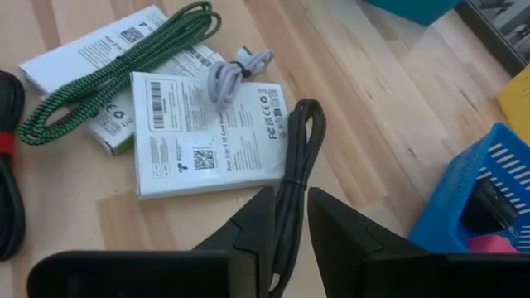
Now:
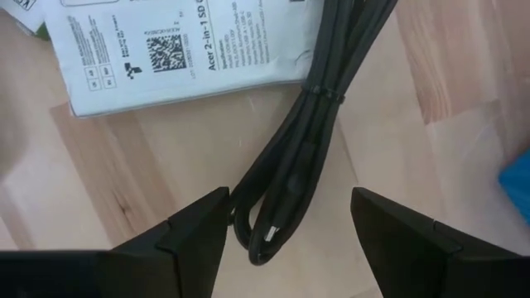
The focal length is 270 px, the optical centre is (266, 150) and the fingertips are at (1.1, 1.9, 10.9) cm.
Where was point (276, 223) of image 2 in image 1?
[277, 271]
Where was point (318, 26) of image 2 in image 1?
[285, 151]
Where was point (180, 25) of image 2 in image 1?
[212, 145]
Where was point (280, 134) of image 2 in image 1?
[274, 205]
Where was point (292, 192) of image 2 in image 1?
[285, 246]
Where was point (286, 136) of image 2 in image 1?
[278, 206]
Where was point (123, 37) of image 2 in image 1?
[179, 149]
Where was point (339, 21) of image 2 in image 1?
[298, 147]
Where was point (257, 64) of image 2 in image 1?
[254, 169]
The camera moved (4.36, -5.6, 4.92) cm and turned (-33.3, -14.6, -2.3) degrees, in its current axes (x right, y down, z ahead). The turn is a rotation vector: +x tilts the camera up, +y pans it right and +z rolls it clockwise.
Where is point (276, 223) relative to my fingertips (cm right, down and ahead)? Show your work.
In image 1: (277, 271)
Lens distortion: small
Corrected for the turn = (277, 271) rotated by (33.3, 14.6, 2.3) degrees = (345, 109)
Parallax in y = 109 - 223 = -114 px
Pixels from centre = 109 - 150 = -41 px
Depth = (focal length · move down - pixels from centre · move ahead) / parallax = (270 · (-5.6) - (-41) · 4.92) / (-114) = (-1512 - (-201.72)) / (-114) = -1310.28 / (-114) = 11.5 cm
Right of the camera = (x - centre x) · depth / focal length = (276 - 266) · 11.5 / 270 = 0.4 cm
Down from the camera = (y - centre y) · depth / focal length = (223 - 150) · 11.5 / 270 = 3.1 cm
From the fingertips = (right, down, depth) - fingertips = (0.4, 3.1, 11.5) - (1.1, 1.9, 10.9) = (-0.7, 1.2, 0.6) cm
Would the fingertips close on that exact spot? maybe
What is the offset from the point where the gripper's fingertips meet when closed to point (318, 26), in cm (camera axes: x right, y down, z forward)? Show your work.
In image 1: (285, 151)
Lens distortion: small
Corrected for the turn = (285, 151) rotated by (33.3, 14.6, 2.3) degrees = (374, -30)
Parallax in x = 374 - 318 = 56 px
Pixels from centre = 374 - 266 = 108 px
Depth = (focal length · move right - pixels from centre · move ahead) / parallax = (270 · 4.36 - 108 · 4.92) / 56 = (1177.2 - 531.36) / 56 = 645.84 / 56 = 11.5 cm
Right of the camera = (x - centre x) · depth / focal length = (318 - 266) · 11.5 / 270 = 2.2 cm
Down from the camera = (y - centre y) · depth / focal length = (26 - 150) · 11.5 / 270 = -5.3 cm
From the fingertips = (right, down, depth) - fingertips = (2.2, -5.3, 11.5) - (1.1, 1.9, 10.9) = (1.1, -7.2, 0.6) cm
Would the fingertips close on that exact spot? no
